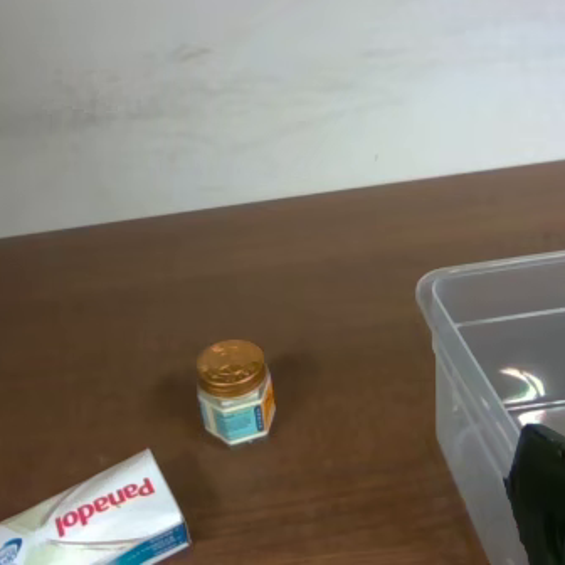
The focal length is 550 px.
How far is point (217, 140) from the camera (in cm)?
61.1
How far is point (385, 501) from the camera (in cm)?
27.7
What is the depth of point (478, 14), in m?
0.56
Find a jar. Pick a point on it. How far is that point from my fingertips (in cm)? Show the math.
Where the fingertips would meet: pixel (245, 457), depth ≈ 9.5 cm
Jar: pixel (237, 406), depth ≈ 30.8 cm
Forward = object depth - fingertip depth = 30.8 - 9.5 = 21.3 cm
Right of the fingertips ≈ -0.6 cm
Down from the fingertips ≈ 4.6 cm
Total distance = √(forward² + right² + down²) = √(21.3² + (-0.6)² + 4.6²) = 21.8 cm
